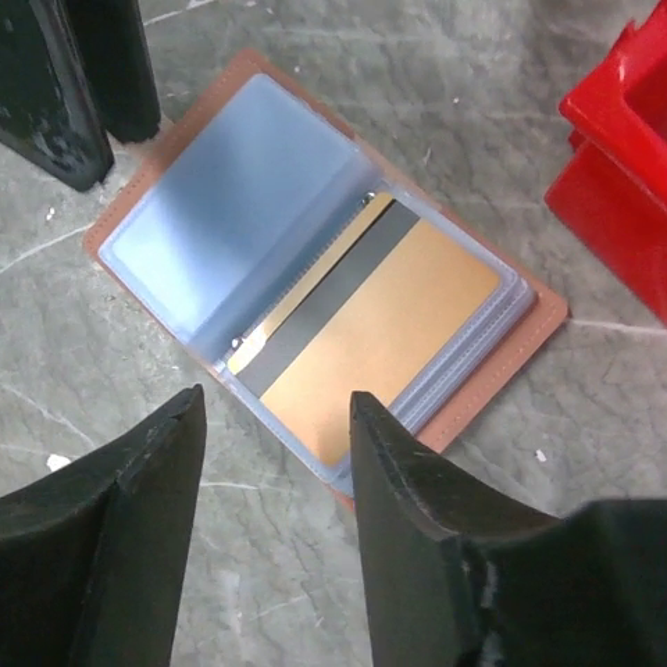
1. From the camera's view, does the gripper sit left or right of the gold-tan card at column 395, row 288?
Left
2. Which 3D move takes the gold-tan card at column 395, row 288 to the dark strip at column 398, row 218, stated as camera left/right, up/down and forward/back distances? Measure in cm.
0.2 cm to the right / 2.5 cm up / 0.5 cm forward
